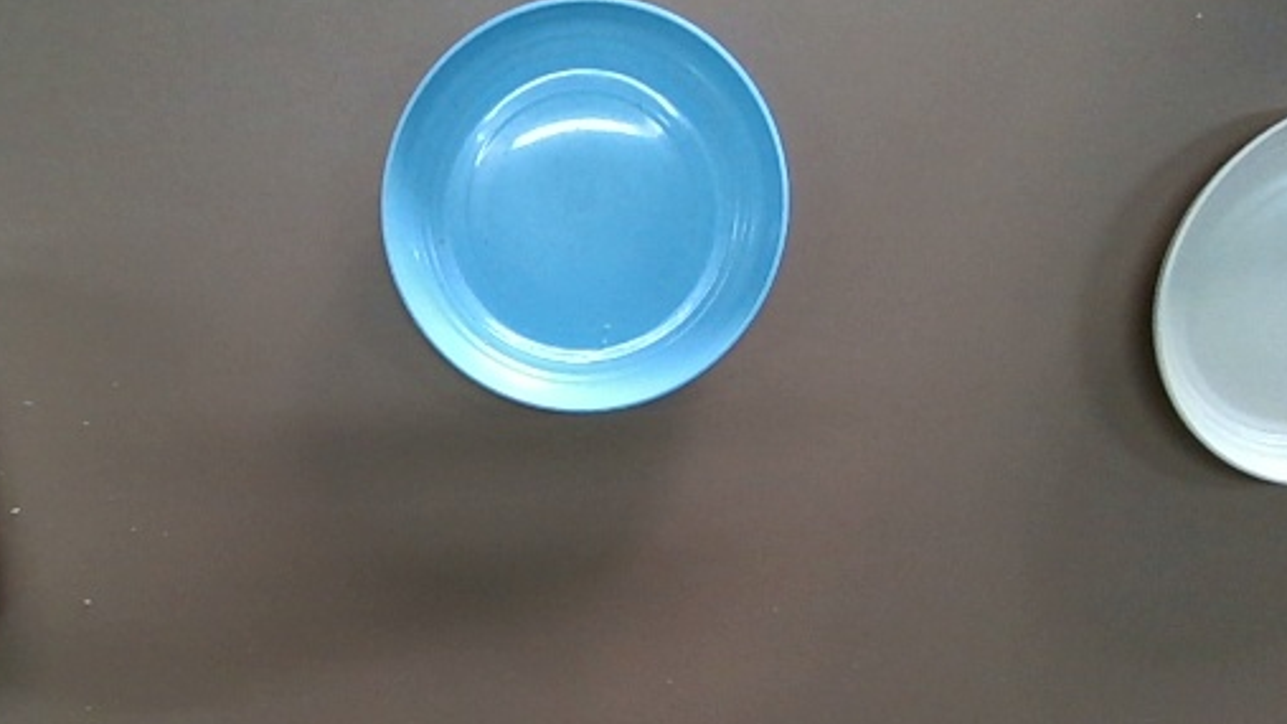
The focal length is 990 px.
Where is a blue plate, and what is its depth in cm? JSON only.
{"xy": [587, 171], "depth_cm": 49.4}
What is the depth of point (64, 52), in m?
0.49
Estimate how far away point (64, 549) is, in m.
0.55
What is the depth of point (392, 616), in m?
0.56
